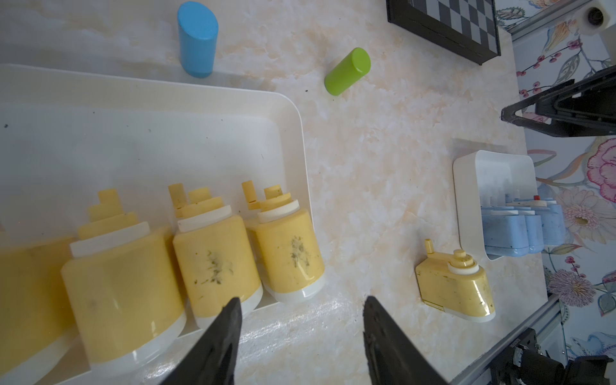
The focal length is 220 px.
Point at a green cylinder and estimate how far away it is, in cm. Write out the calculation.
Location: (351, 68)
Edge pixels: (339, 63), (356, 81)
Size in the image = √((356 − 339)² + (81 − 63)²) = 25 px
Physical size ≈ 2.9 cm
Distance from the camera = focal length × physical size ÷ size in the image = 220 × 2.9 ÷ 25 = 25.5 cm
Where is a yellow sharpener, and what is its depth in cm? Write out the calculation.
Location: (452, 278)
Edge pixels: (447, 312), (468, 254)
Size in the image = √((468 − 447)² + (312 − 254)²) = 62 px
Physical size ≈ 8.5 cm
Distance from the camera = focal length × physical size ÷ size in the image = 220 × 8.5 ÷ 62 = 30.2 cm
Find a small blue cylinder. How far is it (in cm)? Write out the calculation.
Location: (197, 23)
Edge pixels: (179, 39), (217, 39)
Size in the image = 217 − 179 = 38 px
Physical size ≈ 3.0 cm
Distance from the camera = focal length × physical size ÷ size in the image = 220 × 3.0 ÷ 38 = 17.4 cm
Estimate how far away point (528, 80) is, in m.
0.64
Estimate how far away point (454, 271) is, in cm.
29.2
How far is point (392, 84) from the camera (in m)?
0.36
